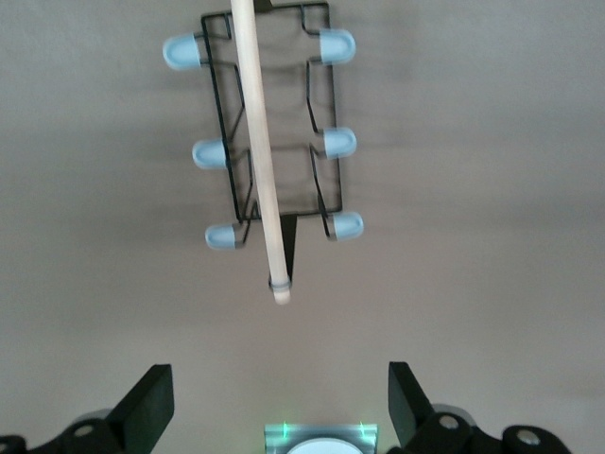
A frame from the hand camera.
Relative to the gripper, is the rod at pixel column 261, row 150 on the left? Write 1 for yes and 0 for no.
1
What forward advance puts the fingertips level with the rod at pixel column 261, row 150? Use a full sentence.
In the pointing direction, the distance still to close between the jaws and the rod at pixel column 261, row 150 is 4.1 in.
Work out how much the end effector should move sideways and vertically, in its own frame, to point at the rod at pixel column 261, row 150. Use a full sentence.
In the end effector's frame, pointing the fingers straight at the rod at pixel column 261, row 150 calls for a shift of 0.8 in left and 4.3 in up.
